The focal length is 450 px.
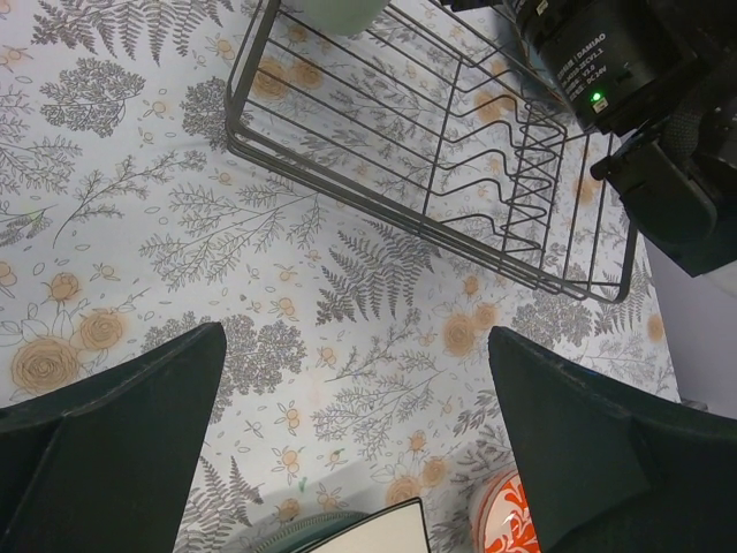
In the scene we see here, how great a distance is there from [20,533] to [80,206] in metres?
0.318

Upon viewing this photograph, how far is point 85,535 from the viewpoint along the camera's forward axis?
0.254 ft

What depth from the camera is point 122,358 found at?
334mm

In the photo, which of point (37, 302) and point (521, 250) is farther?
point (521, 250)

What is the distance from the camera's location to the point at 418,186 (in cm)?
46.9

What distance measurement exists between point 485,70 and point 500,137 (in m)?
0.076

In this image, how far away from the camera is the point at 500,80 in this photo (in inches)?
21.11

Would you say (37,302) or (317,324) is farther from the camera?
(317,324)

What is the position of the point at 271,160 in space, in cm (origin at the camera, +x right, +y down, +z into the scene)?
(-7.6, -10.4, 39.1)

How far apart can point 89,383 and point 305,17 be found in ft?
1.392

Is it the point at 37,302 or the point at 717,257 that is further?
the point at 37,302

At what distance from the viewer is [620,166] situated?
223 mm

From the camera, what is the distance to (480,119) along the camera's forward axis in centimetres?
51.6

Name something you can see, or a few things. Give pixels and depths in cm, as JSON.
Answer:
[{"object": "white plate", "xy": [369, 533], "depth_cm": 35.2}, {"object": "rack", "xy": [425, 150], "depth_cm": 47.6}]

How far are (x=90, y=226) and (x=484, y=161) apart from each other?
1.309 ft

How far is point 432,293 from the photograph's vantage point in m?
0.469

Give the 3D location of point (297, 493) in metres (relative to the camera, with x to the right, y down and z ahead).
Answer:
(-0.053, 0.184, 0.389)

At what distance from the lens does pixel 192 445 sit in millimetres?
123
